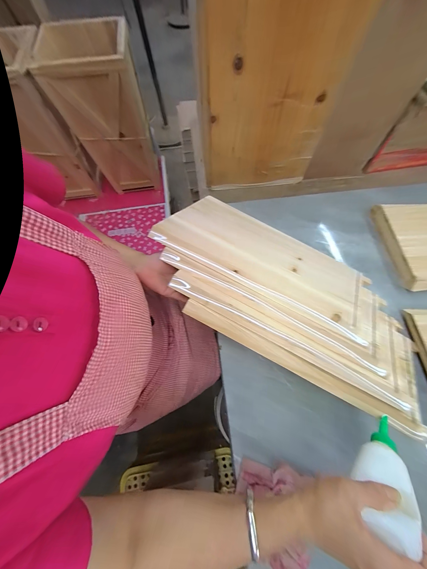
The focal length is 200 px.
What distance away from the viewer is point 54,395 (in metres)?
0.182

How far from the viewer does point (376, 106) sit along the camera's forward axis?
17.07 inches

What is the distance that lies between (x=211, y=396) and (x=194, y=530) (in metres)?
0.916

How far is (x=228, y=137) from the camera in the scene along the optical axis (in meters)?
0.481

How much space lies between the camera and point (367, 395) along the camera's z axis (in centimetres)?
31.6

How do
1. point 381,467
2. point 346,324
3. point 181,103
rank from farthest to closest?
point 181,103 > point 346,324 > point 381,467

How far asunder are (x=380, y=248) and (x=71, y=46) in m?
1.077

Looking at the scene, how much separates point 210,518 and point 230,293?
30.9 cm

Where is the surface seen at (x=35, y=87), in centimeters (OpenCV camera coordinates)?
(-50.3, -55.6, 57.3)

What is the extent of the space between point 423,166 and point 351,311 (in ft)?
2.148

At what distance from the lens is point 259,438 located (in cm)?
37.0

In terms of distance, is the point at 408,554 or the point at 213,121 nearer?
the point at 408,554

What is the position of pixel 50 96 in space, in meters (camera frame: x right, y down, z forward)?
(-0.471, -0.544, 0.586)

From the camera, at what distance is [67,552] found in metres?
0.169

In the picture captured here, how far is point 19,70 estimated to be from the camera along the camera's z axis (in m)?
0.530

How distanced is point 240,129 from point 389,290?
533 mm

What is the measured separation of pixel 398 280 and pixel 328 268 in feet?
0.691

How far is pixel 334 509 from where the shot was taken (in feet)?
0.716

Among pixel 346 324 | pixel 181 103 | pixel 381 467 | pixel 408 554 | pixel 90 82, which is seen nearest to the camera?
pixel 408 554

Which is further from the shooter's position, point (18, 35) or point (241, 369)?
point (18, 35)

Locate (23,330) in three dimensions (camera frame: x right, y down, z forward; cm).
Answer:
(-15.9, 3.9, 16.6)

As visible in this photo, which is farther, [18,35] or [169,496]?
[18,35]

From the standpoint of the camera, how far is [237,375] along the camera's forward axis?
412mm
